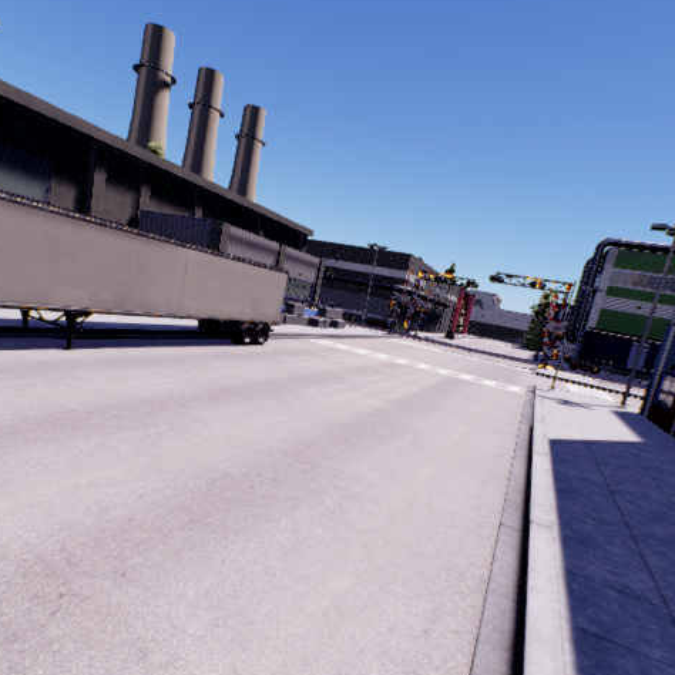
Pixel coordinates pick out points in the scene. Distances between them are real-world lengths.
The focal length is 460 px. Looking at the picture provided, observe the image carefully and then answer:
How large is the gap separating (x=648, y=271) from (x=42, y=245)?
60859 mm

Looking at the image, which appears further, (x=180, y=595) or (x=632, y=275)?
(x=632, y=275)

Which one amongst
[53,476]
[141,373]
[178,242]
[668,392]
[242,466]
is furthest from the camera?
[668,392]

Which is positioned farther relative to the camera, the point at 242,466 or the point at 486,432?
the point at 486,432

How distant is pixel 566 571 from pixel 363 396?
405 inches

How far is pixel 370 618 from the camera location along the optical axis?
175 inches

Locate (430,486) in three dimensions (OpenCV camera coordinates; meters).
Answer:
(1.77, 2.86, 8.52)

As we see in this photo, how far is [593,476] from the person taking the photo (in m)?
10.6

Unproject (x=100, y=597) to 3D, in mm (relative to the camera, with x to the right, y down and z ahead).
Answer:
(-2197, 2411, 3945)

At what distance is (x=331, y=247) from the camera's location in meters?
70.0

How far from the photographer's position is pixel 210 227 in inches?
1282

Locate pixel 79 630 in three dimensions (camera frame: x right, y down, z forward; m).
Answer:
(-2.16, 2.45, 3.53)

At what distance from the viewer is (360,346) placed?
34.4 m

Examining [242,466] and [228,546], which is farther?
[242,466]

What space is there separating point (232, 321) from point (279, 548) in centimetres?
1611

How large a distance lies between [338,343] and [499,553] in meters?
26.9

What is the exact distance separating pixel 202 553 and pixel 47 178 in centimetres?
3181

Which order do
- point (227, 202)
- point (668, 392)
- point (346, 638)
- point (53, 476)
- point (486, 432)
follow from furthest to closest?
point (227, 202)
point (668, 392)
point (486, 432)
point (53, 476)
point (346, 638)

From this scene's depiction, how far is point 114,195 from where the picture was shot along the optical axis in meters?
33.1

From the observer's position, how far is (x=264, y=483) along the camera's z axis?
23.4 ft

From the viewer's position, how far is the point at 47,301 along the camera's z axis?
12.6 meters

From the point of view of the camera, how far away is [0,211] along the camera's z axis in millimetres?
11194

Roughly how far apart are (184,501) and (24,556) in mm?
2011
